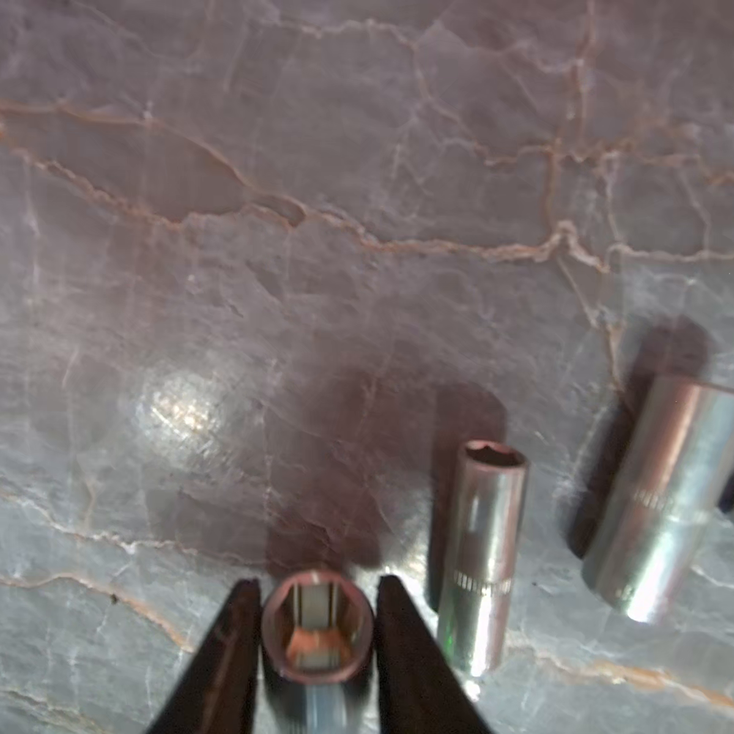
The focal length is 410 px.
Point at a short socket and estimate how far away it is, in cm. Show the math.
Location: (490, 467)
Edges: (463, 670), (496, 442)
Span in the image = sqrt((496 - 463)^2 + (670 - 442)^2) = 230 px
Physical span: about 5.0 cm
Distance from the camera = focal length * physical span / span in the image = 410 * 5.0 / 230 = 8.9 cm
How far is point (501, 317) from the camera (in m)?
0.091
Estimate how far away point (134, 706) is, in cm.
11.7
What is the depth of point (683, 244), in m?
0.086
